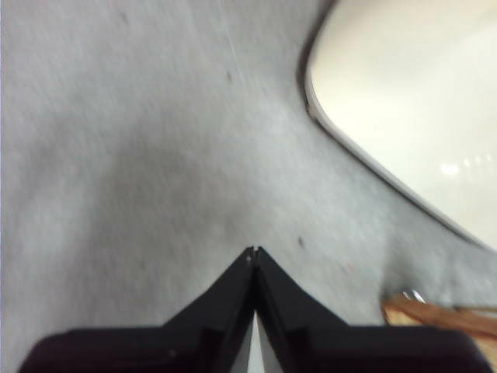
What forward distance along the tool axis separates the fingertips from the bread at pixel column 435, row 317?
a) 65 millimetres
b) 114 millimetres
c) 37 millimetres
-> a)
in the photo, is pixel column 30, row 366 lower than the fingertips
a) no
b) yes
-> b)
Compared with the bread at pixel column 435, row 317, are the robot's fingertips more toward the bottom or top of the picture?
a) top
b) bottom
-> a)
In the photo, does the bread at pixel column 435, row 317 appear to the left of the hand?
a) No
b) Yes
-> a)
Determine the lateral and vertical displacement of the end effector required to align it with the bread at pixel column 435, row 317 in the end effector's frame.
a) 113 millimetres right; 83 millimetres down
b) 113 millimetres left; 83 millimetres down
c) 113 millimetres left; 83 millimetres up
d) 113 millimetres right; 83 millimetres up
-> a)
